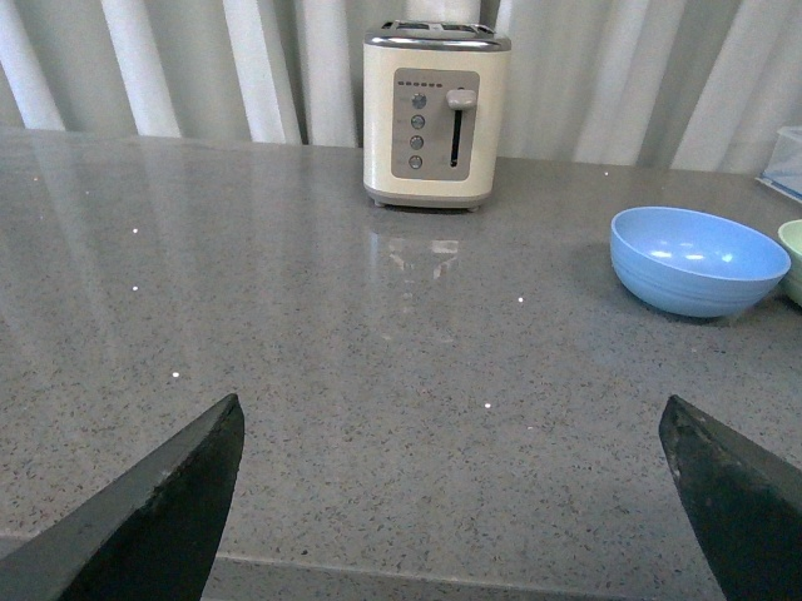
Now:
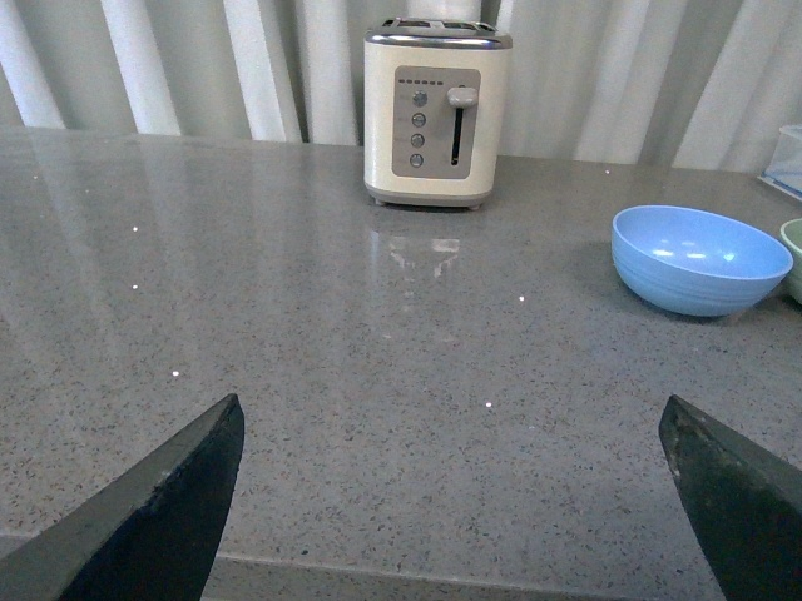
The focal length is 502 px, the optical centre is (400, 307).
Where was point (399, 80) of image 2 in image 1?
[398, 82]
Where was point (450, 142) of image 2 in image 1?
[449, 143]
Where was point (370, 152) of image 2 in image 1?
[369, 153]
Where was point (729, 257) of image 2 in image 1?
[728, 258]
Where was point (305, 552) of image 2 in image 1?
[304, 553]
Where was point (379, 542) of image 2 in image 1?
[378, 543]
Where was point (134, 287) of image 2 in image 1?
[134, 288]
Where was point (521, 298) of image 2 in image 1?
[520, 299]
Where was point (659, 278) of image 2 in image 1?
[658, 279]
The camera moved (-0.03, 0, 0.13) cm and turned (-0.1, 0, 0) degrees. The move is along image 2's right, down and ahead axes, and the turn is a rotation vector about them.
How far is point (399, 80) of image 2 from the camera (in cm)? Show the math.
In image 1: (398, 82)
Lens distortion: small
Corrected for the turn = (398, 82) rotated by (0.1, 0, 0) degrees = (398, 81)
Disparity in x = 398 - 399 = -1 px, too small to triangulate
Depth ≈ 49.1 cm
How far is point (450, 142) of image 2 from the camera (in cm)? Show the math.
In image 1: (449, 143)
Lens distortion: small
Corrected for the turn = (449, 143) rotated by (0.1, 0, 0) degrees = (449, 142)
Disparity in x = 449 - 450 = -1 px, too small to triangulate
Depth ≈ 51.8 cm
